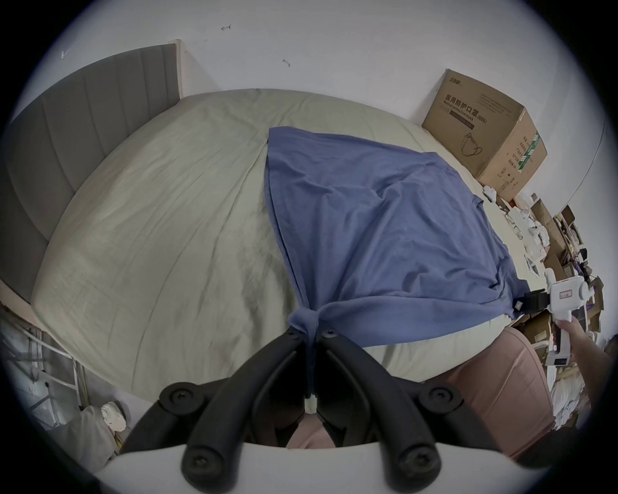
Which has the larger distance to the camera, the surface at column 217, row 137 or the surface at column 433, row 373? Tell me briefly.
the surface at column 217, row 137
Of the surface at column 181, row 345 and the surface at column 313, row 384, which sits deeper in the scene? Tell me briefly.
the surface at column 181, row 345
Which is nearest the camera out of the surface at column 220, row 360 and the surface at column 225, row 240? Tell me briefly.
Should be the surface at column 220, row 360.
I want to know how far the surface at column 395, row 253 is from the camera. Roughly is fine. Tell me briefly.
About 24 cm from the camera.
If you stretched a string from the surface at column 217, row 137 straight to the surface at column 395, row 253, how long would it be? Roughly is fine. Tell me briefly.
About 43 cm apart.
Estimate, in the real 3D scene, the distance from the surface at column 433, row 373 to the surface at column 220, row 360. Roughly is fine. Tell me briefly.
Somewhere around 24 cm.
